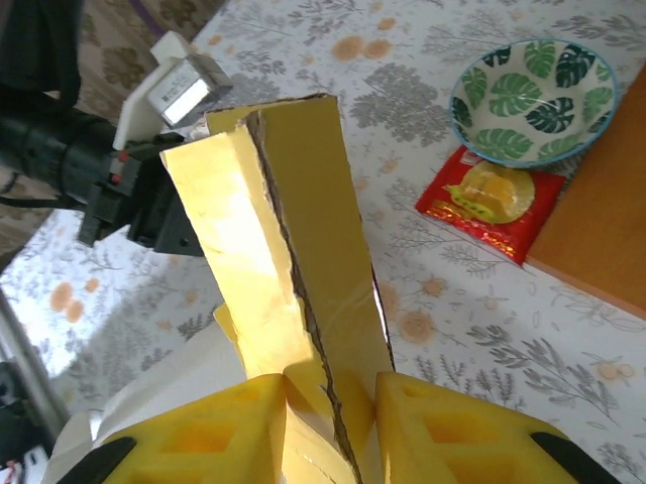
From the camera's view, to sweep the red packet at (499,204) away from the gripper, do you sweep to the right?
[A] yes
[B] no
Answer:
[A] yes
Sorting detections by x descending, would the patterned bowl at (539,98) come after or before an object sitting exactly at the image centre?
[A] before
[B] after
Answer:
[A] before
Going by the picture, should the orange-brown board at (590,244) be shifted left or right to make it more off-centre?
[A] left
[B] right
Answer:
[B] right
